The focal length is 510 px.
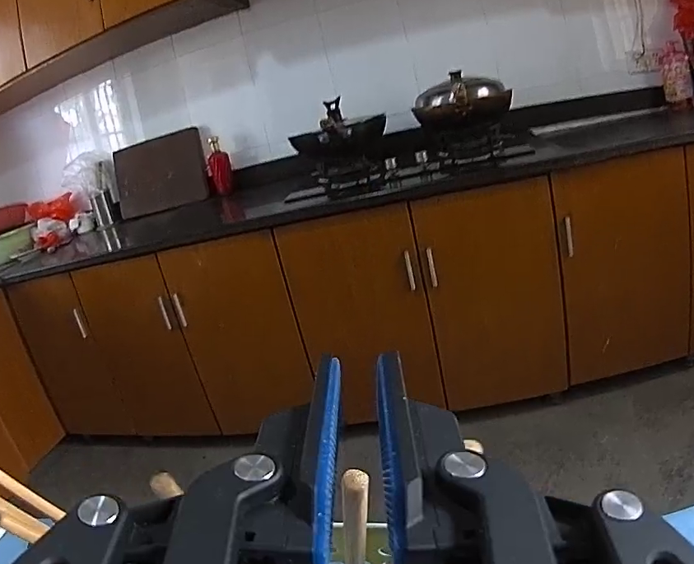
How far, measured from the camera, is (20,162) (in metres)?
2.151

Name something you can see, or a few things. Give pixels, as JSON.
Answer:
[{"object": "chopstick", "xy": [355, 538]}]

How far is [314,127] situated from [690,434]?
1.671 m

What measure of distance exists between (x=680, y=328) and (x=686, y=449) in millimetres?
406

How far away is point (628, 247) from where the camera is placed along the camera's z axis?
1.286m

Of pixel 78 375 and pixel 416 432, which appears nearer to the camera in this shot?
pixel 416 432

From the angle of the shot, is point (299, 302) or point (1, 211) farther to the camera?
point (1, 211)

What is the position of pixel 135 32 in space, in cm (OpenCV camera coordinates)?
(-80.5, -91.9, 162.6)

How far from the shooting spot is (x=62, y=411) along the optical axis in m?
1.850

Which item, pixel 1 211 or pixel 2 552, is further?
pixel 1 211

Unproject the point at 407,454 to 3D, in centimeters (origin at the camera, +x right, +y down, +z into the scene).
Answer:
(1.0, 3.0, 8.5)

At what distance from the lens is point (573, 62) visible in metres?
1.639

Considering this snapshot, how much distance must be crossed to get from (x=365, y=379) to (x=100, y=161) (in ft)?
4.886

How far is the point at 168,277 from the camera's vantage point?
1.519 metres

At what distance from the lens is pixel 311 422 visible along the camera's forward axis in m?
0.097

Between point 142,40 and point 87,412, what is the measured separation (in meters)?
1.513

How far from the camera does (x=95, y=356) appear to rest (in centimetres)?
169.4

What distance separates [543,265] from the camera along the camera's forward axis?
52.94 inches
